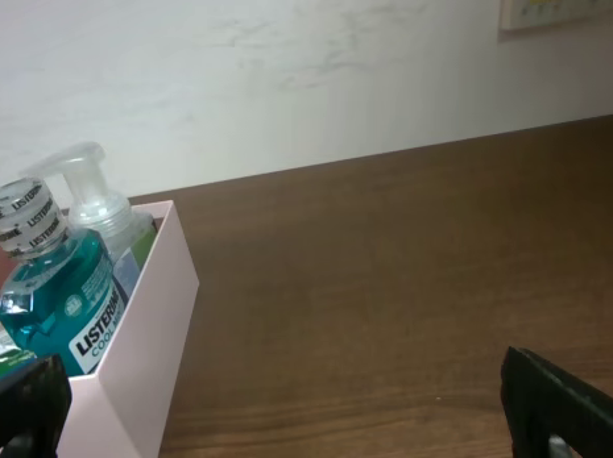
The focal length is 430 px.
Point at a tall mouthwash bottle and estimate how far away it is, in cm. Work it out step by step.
Pixel: (61, 302)
Opposite edges: (0, 296), (108, 255)
Size in pixels = sqrt((108 - 0)^2 + (296 - 255)^2) = 116 px
Physical size ≈ 6.0 cm
Distance from the camera = focal length * physical size / size in pixels = 430 * 6.0 / 116 = 22.2 cm
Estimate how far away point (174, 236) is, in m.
0.367
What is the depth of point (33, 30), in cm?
52.7
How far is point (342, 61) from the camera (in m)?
0.565
